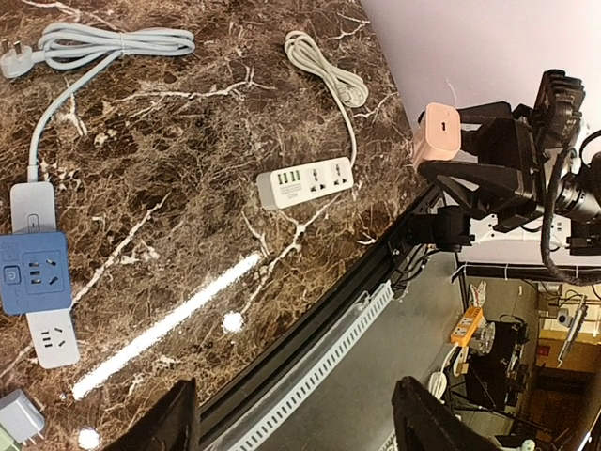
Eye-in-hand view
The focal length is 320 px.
Input: After a 180-degree roll of the camera about its lens axis, is the white power strip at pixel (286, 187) pictured to the right or left of the blue cube socket?
Output: left
Input: Is it correct to say that the blue cube socket sits farther from the camera than the white power strip?
Output: no
Input: A curtain drawn across the picture starting from the left side would cover which first, the blue cube socket or the white power strip?
Output: the blue cube socket
Input: A rope from the camera is just long enough to reach the blue cube socket. Would it reach the white power strip too?
Output: no
